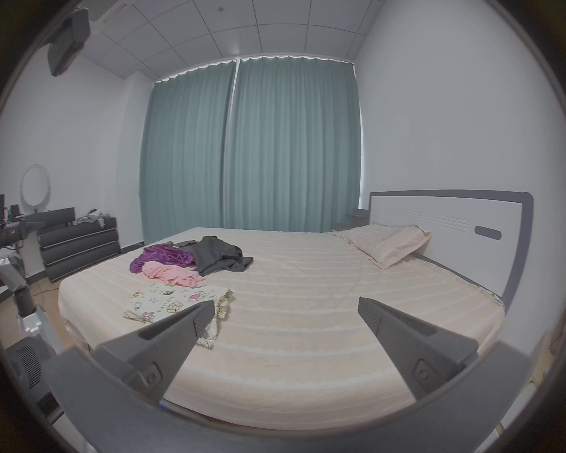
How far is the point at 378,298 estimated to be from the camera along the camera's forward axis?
466mm

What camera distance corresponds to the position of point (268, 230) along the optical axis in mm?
1917

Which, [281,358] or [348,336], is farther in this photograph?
[348,336]

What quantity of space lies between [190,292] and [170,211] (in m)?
2.080

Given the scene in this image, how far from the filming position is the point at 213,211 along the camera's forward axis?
6.229 ft

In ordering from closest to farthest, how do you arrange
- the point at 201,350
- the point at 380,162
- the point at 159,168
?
the point at 201,350 < the point at 380,162 < the point at 159,168

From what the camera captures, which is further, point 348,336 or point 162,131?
point 162,131

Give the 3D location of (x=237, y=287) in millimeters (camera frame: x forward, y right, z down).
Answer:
(550, -172, 232)

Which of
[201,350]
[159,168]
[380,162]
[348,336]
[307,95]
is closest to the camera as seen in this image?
[201,350]

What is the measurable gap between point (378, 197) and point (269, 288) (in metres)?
1.411

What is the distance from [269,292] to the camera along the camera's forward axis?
52.7cm

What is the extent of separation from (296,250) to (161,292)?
30.41 inches

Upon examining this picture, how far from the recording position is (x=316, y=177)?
179.7 centimetres

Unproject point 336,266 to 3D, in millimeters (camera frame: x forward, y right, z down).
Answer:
(755, 281, 204)

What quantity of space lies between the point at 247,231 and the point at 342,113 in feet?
6.243

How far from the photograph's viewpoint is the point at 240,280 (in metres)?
0.600

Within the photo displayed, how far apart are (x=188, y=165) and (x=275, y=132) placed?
1250 mm

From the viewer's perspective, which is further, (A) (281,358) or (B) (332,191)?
(B) (332,191)

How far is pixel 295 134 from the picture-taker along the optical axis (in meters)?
1.698

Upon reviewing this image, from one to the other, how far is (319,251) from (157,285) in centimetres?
88.9

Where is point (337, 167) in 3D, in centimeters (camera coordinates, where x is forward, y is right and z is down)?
(178.2, 69.4, -74.9)

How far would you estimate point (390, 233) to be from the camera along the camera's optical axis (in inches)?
37.08

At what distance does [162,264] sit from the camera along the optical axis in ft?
1.906
